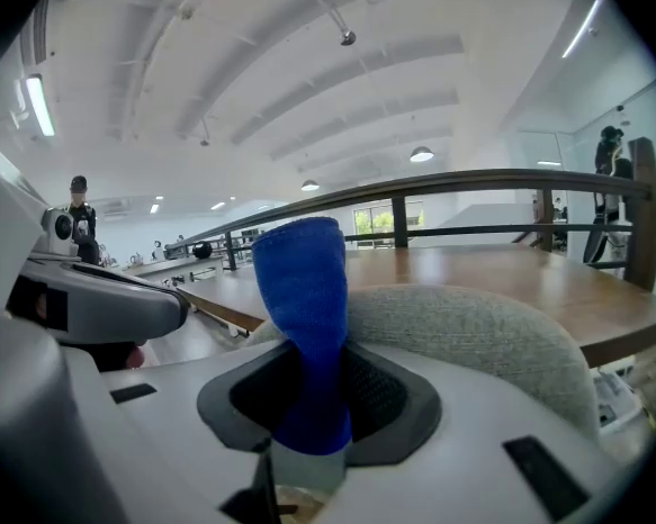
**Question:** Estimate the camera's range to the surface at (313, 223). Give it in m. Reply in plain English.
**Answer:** Seen from the camera, the surface at (313, 223) lies at a depth of 0.096 m.

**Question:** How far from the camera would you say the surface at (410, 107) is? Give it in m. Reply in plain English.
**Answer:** In camera coordinates, the surface at (410, 107) has a depth of 2.943 m.

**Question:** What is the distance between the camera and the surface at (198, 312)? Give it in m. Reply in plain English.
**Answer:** The range from the camera to the surface at (198, 312) is 2.026 m.

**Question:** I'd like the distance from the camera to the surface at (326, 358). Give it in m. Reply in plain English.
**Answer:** The z-distance from the camera to the surface at (326, 358) is 0.092 m.

